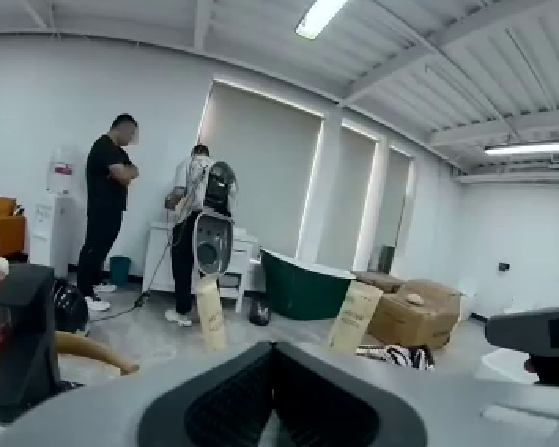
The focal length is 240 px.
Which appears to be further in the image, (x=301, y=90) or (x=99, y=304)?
(x=301, y=90)

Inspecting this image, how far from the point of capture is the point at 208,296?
0.792ft

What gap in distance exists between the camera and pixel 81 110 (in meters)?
2.053

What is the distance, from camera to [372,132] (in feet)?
11.413

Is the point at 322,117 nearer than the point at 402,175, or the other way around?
the point at 322,117

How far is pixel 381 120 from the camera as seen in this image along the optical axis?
320.4cm

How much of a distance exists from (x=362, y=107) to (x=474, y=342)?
3554mm

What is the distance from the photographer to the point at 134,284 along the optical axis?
7.683 ft

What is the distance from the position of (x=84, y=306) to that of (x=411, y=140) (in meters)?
4.771

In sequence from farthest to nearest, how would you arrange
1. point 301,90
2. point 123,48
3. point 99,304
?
point 301,90, point 123,48, point 99,304

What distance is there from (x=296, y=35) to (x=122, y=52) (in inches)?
79.99

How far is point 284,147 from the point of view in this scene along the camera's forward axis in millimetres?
3093

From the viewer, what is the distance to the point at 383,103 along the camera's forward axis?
121.66 inches

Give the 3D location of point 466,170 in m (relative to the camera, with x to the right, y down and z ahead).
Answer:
(3.758, -1.068, 4.049)

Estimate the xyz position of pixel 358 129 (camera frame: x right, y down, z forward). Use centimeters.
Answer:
(120.9, -143.8, 343.5)

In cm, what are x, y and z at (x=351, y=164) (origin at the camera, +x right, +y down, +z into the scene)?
(109.5, -89.5, 347.6)

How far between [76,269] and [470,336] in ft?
16.897

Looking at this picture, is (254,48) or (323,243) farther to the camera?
(323,243)

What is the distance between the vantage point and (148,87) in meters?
2.325

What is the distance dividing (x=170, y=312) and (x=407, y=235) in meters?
3.750

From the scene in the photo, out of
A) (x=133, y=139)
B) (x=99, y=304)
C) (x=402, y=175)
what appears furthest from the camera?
(x=402, y=175)

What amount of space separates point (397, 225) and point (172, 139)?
372.7 cm

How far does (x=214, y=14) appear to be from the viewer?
1.931m
